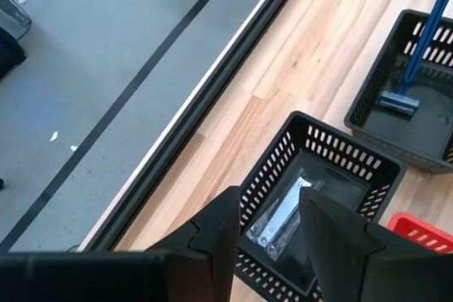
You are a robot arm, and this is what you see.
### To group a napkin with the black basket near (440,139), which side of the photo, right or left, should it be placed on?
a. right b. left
a.

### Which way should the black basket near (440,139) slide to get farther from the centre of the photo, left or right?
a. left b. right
b.

